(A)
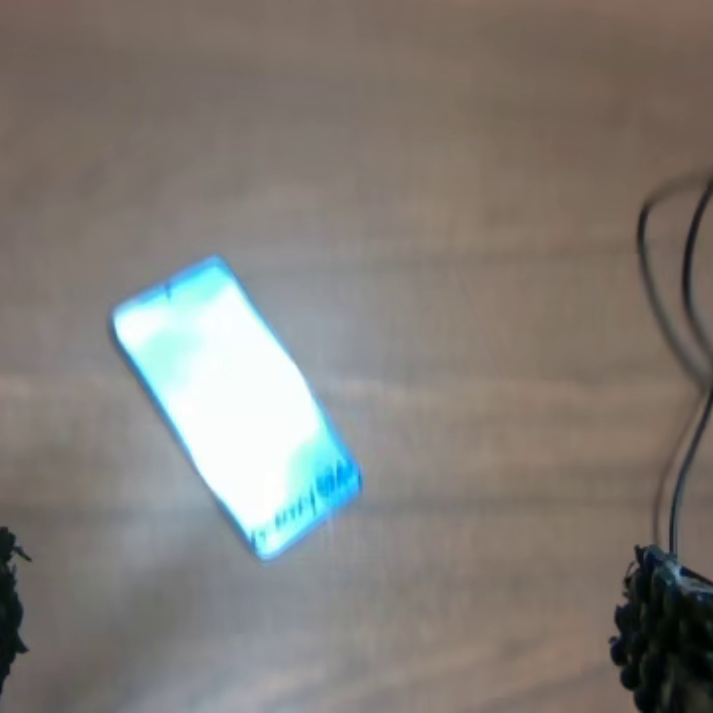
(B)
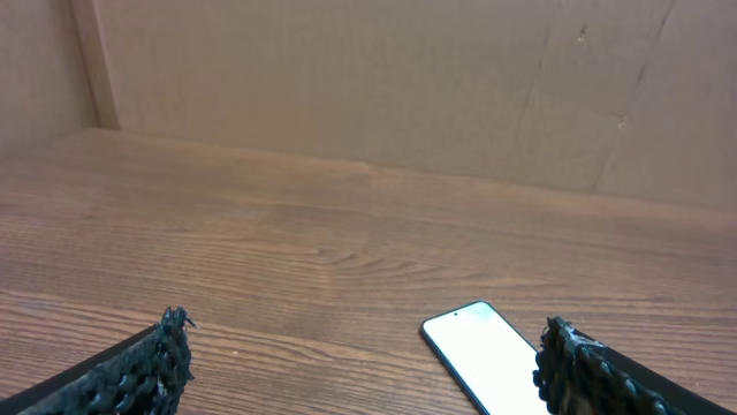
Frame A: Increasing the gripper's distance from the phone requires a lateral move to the right.
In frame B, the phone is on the right.
